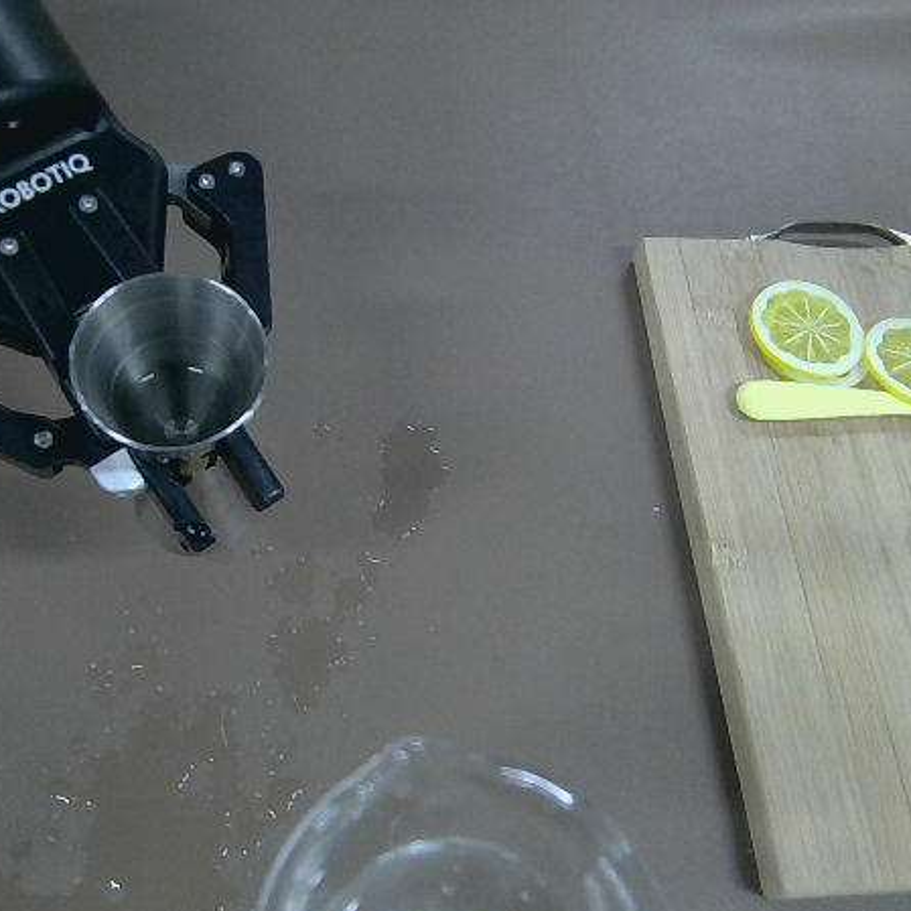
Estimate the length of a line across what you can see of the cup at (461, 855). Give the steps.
Physical size ≈ 14.7 cm
Opposite edges: (278, 855), (636, 855)
Size in pixels = 636 - 278 = 358 px
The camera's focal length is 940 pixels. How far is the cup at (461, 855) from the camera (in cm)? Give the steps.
Distance = focal length · physical size / size in pixels = 940 · 14.7 / 358 = 38.6 cm
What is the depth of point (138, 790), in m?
0.383
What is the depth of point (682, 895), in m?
0.383
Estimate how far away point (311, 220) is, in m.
0.517
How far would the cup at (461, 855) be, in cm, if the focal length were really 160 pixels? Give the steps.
Distance = focal length · physical size / size in pixels = 160 · 14.7 / 358 = 6.6 cm
